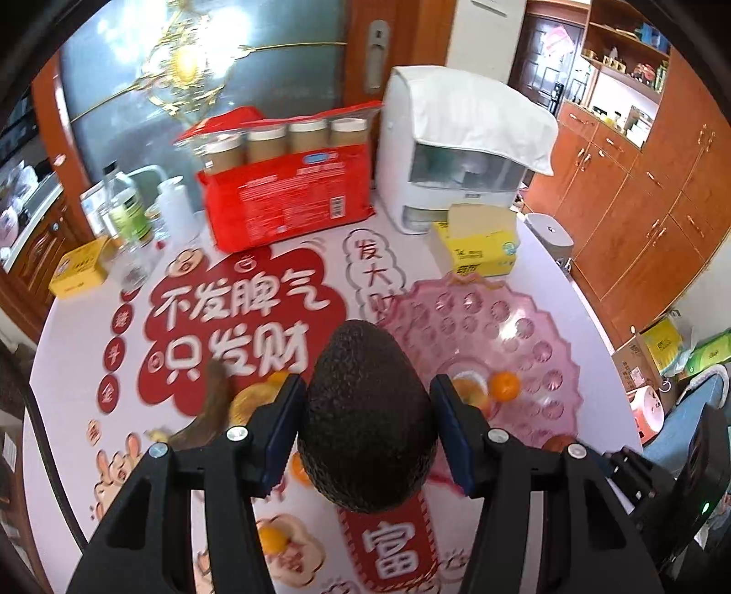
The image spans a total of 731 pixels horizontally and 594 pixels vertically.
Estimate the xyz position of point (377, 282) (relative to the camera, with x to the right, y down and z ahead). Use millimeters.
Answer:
(21, -43, 429)

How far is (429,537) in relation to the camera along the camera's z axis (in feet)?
0.751

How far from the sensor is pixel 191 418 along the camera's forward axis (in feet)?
0.926

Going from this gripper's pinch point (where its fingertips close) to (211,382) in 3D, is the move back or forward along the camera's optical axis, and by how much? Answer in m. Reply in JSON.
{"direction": "forward", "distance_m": 0.158}

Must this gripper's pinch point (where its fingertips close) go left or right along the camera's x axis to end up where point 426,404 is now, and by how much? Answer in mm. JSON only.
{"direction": "right", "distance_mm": 24}

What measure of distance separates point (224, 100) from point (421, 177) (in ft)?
1.313

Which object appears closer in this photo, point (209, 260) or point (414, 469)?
point (414, 469)

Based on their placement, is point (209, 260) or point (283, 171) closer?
point (283, 171)

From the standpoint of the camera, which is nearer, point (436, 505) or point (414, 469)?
point (414, 469)

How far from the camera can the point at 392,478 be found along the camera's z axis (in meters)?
0.079

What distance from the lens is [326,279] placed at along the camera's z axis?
0.424m

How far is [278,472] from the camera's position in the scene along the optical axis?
70 mm

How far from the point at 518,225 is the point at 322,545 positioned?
27.55 inches

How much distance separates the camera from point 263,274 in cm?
42.1

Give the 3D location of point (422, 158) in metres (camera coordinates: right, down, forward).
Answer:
(0.086, -0.224, 0.365)

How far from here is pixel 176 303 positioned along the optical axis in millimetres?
377

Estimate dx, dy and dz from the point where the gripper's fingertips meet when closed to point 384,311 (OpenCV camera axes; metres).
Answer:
(0.030, -0.033, 0.268)

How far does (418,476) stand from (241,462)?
0.193 ft

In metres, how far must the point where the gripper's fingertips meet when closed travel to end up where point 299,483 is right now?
0.212

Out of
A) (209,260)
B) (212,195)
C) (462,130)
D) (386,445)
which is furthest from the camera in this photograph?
(209,260)

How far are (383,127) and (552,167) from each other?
6.108 feet

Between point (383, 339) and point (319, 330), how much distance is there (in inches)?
10.69

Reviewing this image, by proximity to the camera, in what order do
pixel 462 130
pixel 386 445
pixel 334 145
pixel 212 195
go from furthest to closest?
pixel 334 145 > pixel 212 195 > pixel 462 130 > pixel 386 445

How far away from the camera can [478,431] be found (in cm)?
7.5

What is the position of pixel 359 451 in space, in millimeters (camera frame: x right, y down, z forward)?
(-1, 44, 79)

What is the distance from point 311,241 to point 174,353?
0.292 m

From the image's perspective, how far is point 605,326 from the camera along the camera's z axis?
1.325m
